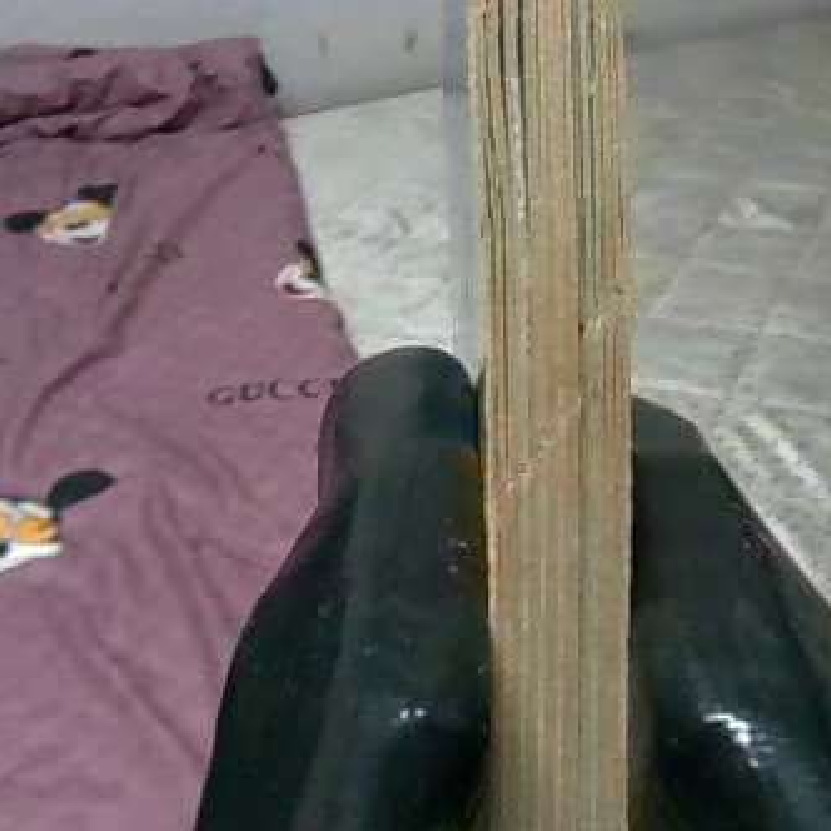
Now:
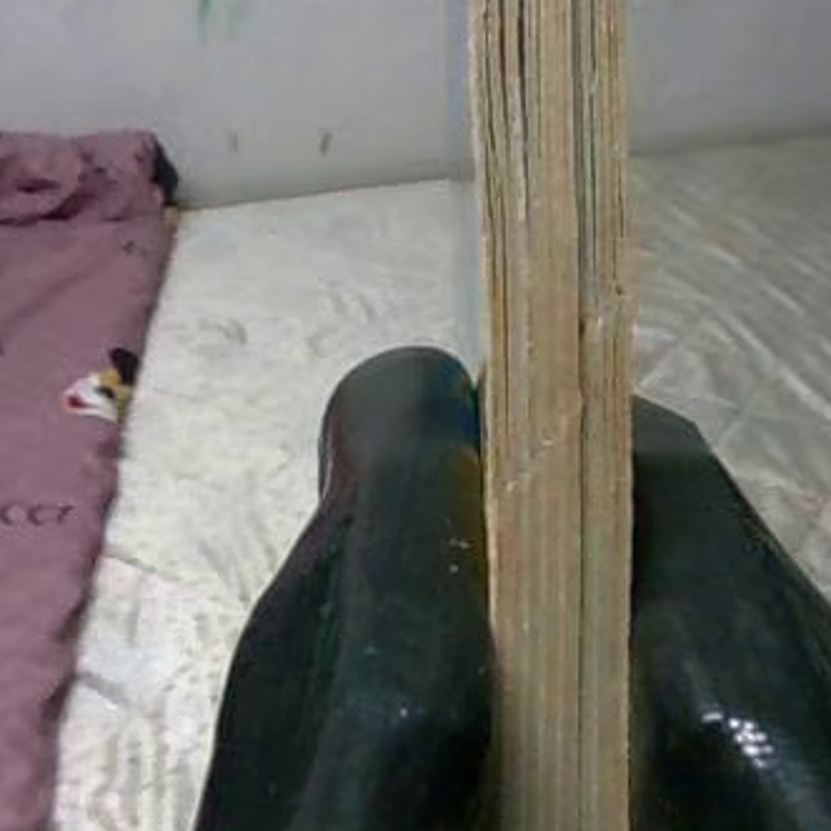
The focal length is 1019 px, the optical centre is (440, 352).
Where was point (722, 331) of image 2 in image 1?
out of view
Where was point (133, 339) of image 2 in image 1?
[306, 233]
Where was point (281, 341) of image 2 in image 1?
[443, 226]
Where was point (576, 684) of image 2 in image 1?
moved
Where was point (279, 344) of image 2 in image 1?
[441, 228]
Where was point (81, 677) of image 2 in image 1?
hidden
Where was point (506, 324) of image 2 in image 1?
moved
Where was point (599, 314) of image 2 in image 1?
moved
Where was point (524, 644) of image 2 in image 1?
moved
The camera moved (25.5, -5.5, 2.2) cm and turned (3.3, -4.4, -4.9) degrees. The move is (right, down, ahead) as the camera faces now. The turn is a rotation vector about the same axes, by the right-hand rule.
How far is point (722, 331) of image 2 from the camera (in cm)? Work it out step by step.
Same point in image 1: out of view, so can't triangulate
Depth ~ 97.4 cm
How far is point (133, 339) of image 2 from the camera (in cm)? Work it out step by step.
Same point in image 1: (306, 233)
Lens distortion: small
Corrected for the turn = (306, 233) rotated by (-3.3, 4.4, 4.9) degrees = (393, 285)
Shift in x = 393 - 133 = 260 px
Pixels from centre = 393 - 440 = -47 px
Depth = (focal length * move right - pixels from centre * move ahead) / shift = (1019 * 25.5 - (-47) * 2.2) / 260 = (25984.5 - (-103.4)) / 260 = 26087.9 / 260 = 100.3 cm
